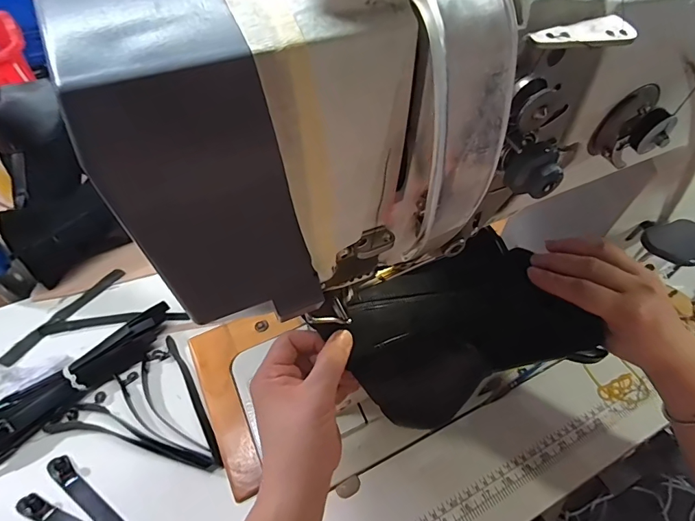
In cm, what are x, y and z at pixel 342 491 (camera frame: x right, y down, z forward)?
(-0.4, 22.9, 40.9)

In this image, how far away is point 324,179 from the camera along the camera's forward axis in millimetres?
149

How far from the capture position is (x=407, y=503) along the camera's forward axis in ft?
1.301

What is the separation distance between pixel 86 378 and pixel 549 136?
531 millimetres

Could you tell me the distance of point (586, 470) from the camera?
396 mm

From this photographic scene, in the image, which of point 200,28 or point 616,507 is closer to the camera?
point 200,28

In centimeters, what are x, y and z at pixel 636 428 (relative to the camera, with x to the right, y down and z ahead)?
(31.6, 18.4, 41.9)

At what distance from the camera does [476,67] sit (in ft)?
0.447

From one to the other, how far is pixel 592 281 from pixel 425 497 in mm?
262

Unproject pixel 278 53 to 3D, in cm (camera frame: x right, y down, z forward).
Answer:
(-1.8, -5.5, 11.2)

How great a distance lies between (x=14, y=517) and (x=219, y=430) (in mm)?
190

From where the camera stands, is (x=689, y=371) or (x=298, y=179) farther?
(x=689, y=371)

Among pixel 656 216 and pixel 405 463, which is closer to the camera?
pixel 656 216

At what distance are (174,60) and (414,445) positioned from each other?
1.382 ft

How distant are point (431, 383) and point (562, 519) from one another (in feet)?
3.125

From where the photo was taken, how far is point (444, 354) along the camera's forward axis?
0.312m

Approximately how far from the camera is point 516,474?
402mm

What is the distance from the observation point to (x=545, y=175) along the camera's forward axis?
0.152m

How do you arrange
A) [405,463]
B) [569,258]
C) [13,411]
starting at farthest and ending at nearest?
[13,411] → [405,463] → [569,258]

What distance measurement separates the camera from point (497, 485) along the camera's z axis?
1.307ft

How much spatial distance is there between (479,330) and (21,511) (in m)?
0.461

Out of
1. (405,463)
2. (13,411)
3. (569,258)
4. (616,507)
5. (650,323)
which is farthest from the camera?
(616,507)

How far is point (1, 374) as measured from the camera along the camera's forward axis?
0.522 metres
